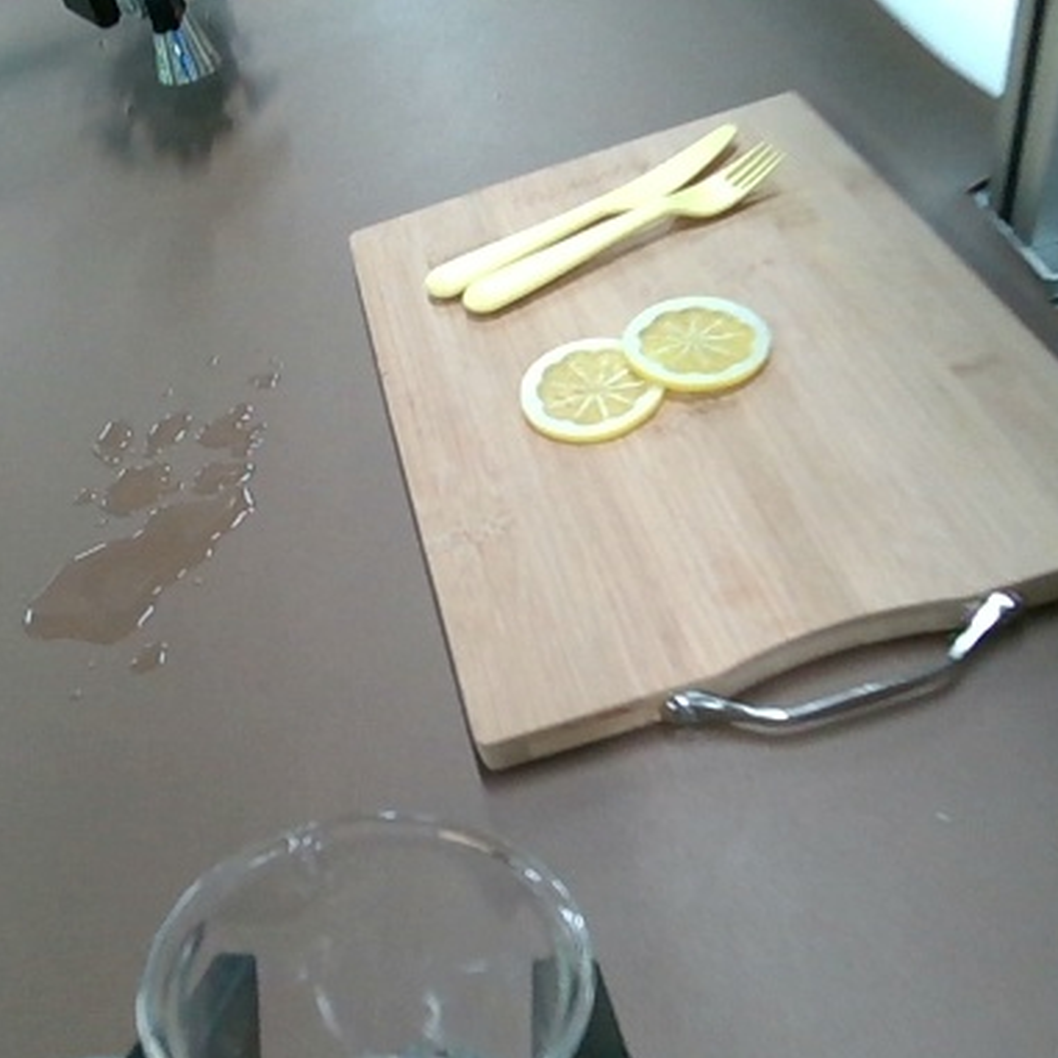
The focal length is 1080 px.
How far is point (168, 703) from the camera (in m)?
0.40
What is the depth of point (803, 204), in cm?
47.4
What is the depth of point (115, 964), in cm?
33.7
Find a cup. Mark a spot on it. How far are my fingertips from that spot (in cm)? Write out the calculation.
Where the fingertips would meet: at (402, 1015), depth ≈ 16.4 cm
Cup: at (365, 992), depth ≈ 22.1 cm
Forward = object depth − fingertip depth = 22.1 − 16.4 = 5.7 cm
Right of the fingertips ≈ -1.1 cm
Down from the fingertips ≈ 1.6 cm
Straight-line distance = √(forward² + right² + down²) = √(5.7² + (-1.1)² + 1.6²) = 6.0 cm
